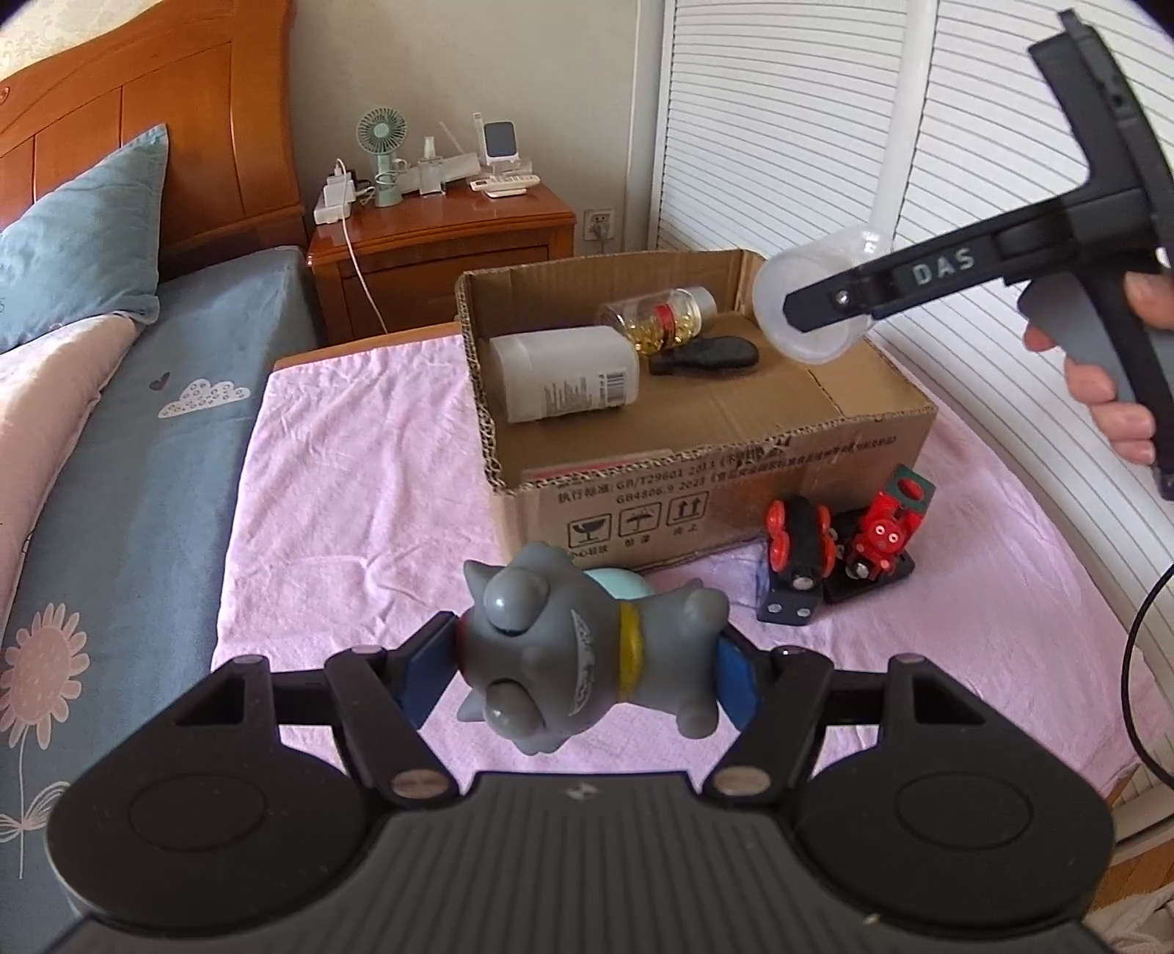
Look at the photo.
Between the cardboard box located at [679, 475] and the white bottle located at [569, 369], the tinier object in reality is the white bottle.
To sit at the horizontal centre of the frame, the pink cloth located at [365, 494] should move right.
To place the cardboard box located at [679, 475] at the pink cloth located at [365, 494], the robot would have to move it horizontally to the left in the image.
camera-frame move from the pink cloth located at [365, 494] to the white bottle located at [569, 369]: 12.6 centimetres to the right, 7.4 centimetres up and 0.5 centimetres back
